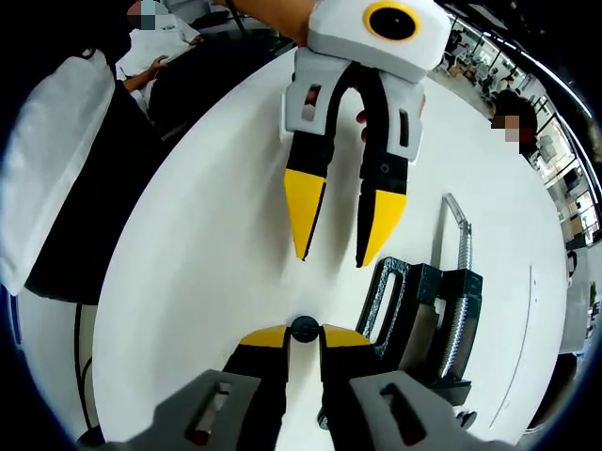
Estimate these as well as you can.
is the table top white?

yes, it's white

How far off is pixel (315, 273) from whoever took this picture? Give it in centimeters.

14.5

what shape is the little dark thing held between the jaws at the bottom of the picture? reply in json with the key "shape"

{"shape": "round"}

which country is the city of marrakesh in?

morocco

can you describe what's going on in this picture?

a gripper at the bottom edge is holding a small dark object over a white table, and a second hand-held gripper reaches in from the top. a black metal tool with a spring sits on the table to the right. people and a bright room with big windows are visible in the background.

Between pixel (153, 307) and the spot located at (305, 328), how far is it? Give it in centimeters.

12.7

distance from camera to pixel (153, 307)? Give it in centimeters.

12.2

